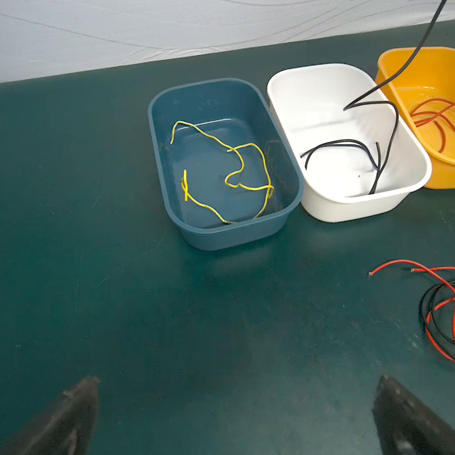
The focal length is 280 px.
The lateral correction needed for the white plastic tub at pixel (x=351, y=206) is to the right.
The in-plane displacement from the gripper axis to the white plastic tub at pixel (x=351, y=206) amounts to 14 cm right and 4 cm down.
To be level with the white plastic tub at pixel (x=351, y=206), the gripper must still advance 25 cm.
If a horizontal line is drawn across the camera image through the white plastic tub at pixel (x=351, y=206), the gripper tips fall below it.
